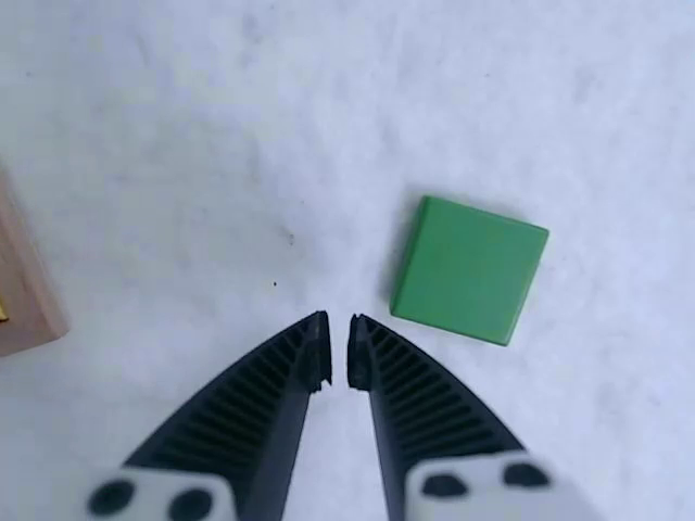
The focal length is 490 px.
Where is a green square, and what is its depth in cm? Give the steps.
Position in the image: (469, 270)
Opposite edges: (403, 253), (529, 288)
Size in pixels = sqrt((529 - 403)^2 + (288 - 253)^2) = 131 px
Actual size ≈ 3.7 cm
Depth = focal length * actual size / size in pixels = 490 * 3.7 / 131 = 13.8 cm
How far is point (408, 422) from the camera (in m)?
0.095
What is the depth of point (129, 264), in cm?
14.6
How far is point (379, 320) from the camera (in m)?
0.147
